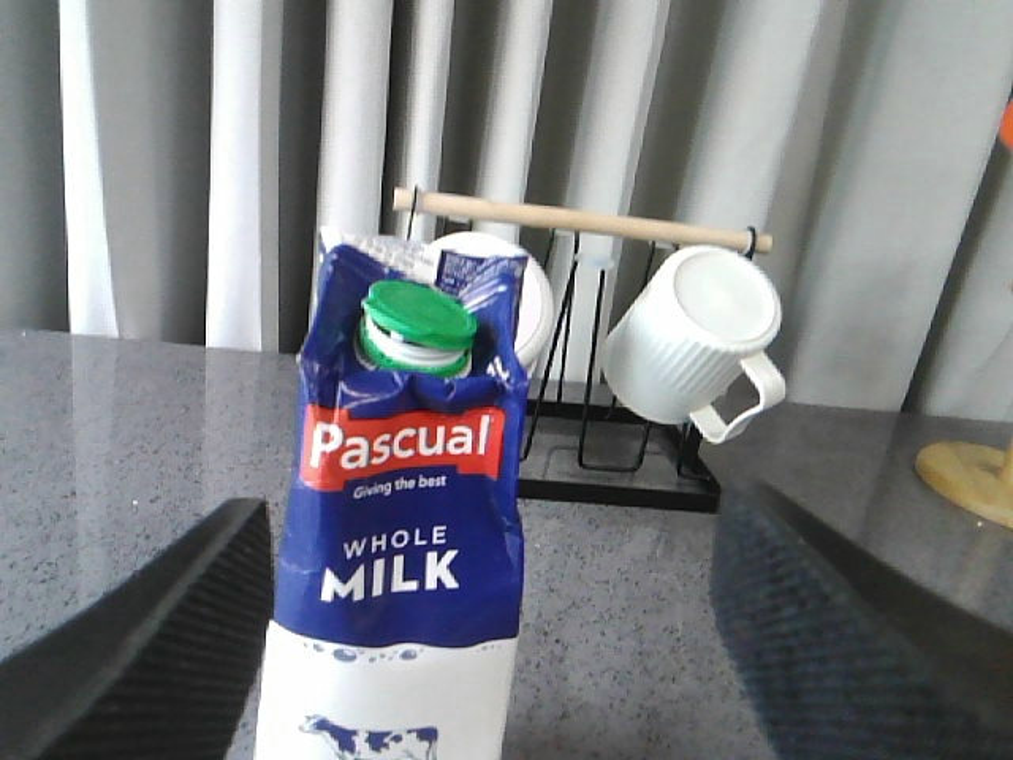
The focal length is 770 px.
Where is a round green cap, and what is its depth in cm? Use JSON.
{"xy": [423, 315], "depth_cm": 19.8}
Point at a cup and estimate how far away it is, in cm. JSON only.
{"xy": [701, 323], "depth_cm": 43.6}
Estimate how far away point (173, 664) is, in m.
0.078
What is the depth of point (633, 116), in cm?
60.9
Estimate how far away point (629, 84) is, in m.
0.602
